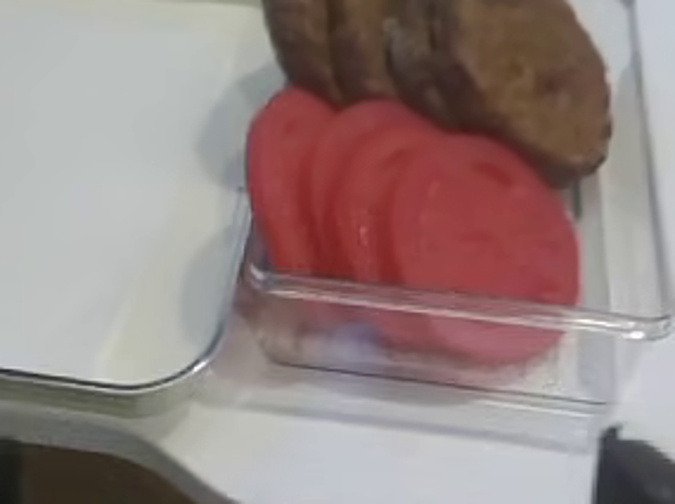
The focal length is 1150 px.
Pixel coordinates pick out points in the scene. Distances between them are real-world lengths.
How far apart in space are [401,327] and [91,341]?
4.31 inches

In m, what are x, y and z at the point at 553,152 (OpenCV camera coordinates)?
(0.080, -0.037, 0.432)

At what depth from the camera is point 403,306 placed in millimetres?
358

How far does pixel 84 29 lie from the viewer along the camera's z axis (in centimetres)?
51.9

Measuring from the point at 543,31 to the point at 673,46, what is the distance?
0.362 feet

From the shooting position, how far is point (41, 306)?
0.408 metres

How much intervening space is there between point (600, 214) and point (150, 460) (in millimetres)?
200

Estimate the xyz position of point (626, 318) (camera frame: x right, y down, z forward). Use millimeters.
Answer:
(88, 20, 353)

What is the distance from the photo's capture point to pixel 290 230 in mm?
374

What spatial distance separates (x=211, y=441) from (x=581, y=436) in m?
0.123

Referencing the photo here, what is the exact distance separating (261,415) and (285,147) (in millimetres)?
90

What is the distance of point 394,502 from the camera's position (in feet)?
1.192

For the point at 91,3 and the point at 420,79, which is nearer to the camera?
the point at 420,79

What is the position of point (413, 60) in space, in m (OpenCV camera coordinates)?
(0.028, -0.070, 0.427)

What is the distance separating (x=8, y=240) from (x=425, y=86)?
0.541 ft

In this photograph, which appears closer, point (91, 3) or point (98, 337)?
point (98, 337)

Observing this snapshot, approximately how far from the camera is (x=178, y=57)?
1.674 feet

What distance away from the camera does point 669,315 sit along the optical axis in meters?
0.354

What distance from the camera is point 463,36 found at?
426 millimetres

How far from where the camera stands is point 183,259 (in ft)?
1.406
